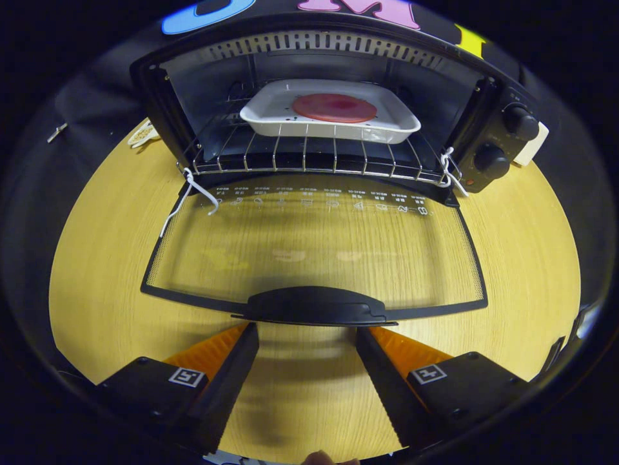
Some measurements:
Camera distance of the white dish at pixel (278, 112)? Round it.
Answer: Somewhere near 7 in.
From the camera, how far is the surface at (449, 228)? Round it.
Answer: 7 in or so.
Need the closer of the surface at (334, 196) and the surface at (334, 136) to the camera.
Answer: That's the surface at (334, 136).
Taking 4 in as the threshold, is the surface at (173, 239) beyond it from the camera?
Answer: Yes.
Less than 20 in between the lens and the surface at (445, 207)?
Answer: Yes.
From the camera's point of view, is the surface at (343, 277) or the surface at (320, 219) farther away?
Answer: The surface at (320, 219).
